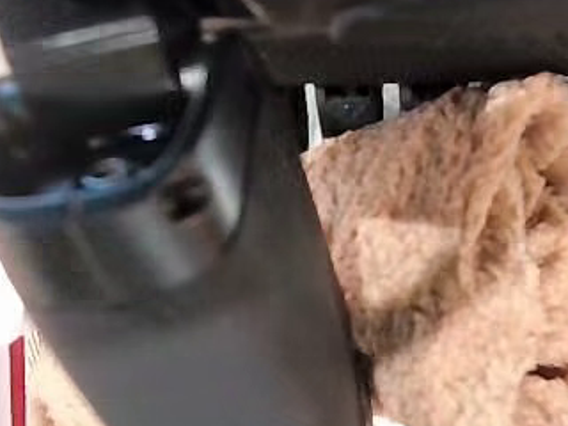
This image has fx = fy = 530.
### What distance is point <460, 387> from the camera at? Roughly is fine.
about 8 centimeters

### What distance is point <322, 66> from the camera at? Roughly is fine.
about 7 centimeters

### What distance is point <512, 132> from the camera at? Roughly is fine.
about 7 centimeters

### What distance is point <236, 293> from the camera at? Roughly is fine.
about 7 centimeters

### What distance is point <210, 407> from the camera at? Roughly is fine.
about 7 centimeters

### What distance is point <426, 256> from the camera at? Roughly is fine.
about 8 centimeters

